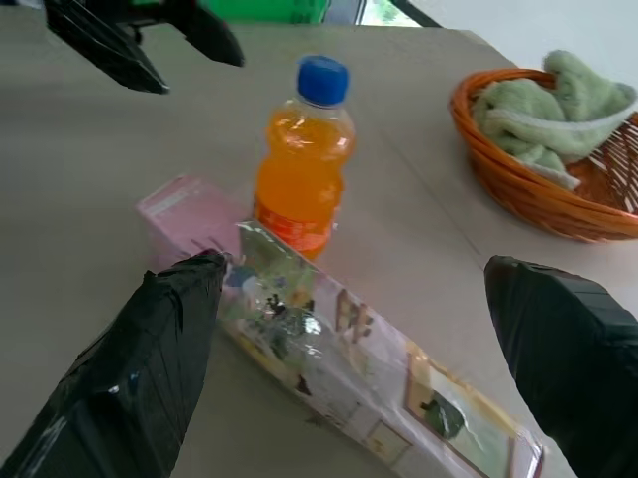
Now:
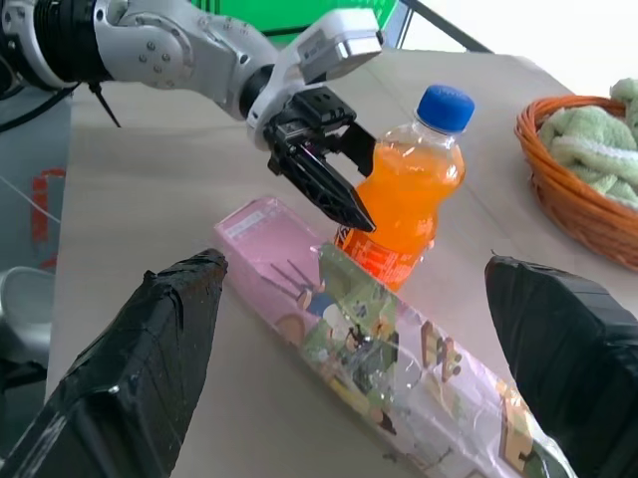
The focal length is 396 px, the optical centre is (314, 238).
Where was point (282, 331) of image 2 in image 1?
hidden
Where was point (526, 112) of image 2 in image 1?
[459, 86]
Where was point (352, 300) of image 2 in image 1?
[272, 272]
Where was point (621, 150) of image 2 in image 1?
[548, 121]
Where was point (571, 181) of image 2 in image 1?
[495, 152]
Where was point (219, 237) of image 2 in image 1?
[142, 216]
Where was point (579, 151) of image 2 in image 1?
[508, 123]
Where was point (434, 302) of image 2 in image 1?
[363, 272]
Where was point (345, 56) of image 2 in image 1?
moved
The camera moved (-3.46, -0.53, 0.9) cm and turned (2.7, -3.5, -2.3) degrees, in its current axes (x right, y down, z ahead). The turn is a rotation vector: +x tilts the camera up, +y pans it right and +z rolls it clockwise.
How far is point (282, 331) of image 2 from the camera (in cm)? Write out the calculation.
Match in image 1: hidden, so can't triangulate
Depth by eye ≈ 23.2 cm
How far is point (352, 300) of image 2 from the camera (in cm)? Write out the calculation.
Match in image 1: (272, 272)
Lens distortion: small
Corrected for the turn = (272, 272) rotated by (-2.7, 3.5, 2.3) degrees = (294, 289)
Shift in x = 294 − 352 = -58 px
Pixels from centre = 294 − 314 = -20 px
Depth = (focal length × move right − pixels from centre × move ahead) ÷ shift = (396 × (-3.46) − (-20) × 0.9) ÷ (-58) = (-1370.16 − (-18)) ÷ (-58) = -1352.16 ÷ (-58) = 23.3 cm
